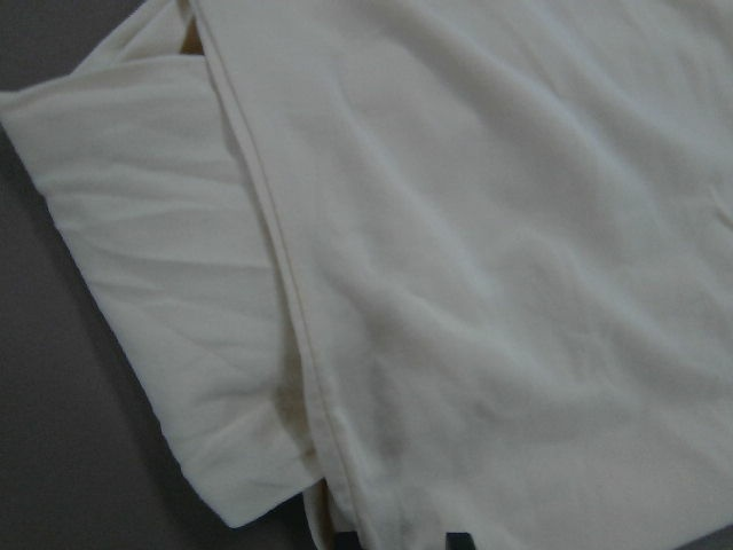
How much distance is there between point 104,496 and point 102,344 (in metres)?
0.044

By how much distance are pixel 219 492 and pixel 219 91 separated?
121 millimetres

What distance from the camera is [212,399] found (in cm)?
15.2

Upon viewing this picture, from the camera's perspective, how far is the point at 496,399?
0.170 m

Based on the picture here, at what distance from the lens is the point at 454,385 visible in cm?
16.5

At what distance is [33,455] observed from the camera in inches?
5.97

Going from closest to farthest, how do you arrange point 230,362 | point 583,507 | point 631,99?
point 230,362
point 583,507
point 631,99

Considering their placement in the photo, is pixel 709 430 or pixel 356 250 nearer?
pixel 356 250

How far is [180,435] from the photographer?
150 millimetres

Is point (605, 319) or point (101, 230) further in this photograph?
point (605, 319)

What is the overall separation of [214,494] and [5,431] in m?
0.062

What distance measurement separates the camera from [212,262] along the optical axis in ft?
0.522

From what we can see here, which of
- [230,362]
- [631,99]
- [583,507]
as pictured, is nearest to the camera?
[230,362]

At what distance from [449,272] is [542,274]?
0.036m

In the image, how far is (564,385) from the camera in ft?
0.592

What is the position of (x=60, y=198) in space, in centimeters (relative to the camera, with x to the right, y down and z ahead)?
(-9.0, -2.3, 15.6)

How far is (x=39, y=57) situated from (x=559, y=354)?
0.642ft

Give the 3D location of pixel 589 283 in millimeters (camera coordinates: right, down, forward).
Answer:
(79, 2, 189)

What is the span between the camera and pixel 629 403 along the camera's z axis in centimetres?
18.9

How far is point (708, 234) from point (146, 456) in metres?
0.214

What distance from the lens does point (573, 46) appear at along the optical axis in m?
0.205

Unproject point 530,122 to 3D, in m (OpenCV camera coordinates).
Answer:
(0.059, -0.056, 0.192)

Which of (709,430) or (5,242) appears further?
(709,430)
